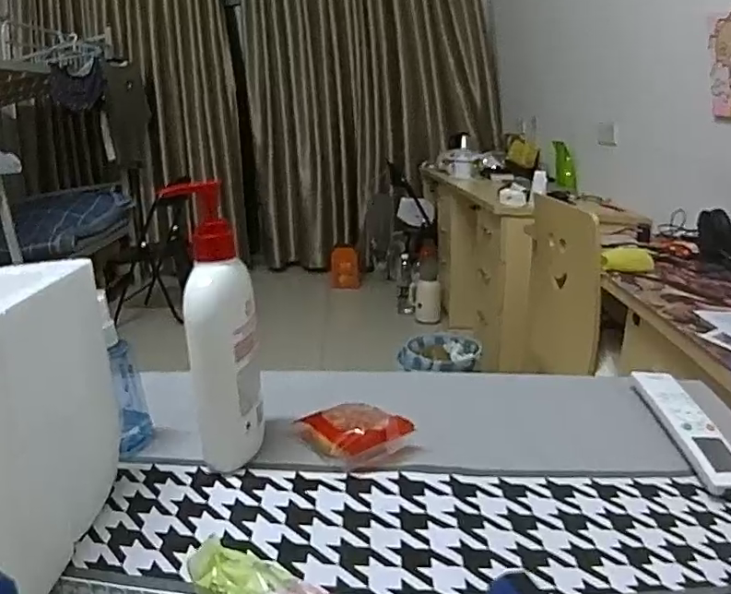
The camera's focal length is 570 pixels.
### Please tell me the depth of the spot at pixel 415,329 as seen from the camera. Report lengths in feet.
9.2

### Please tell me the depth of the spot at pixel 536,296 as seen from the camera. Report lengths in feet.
4.4

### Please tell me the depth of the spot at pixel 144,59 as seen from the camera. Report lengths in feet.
11.3

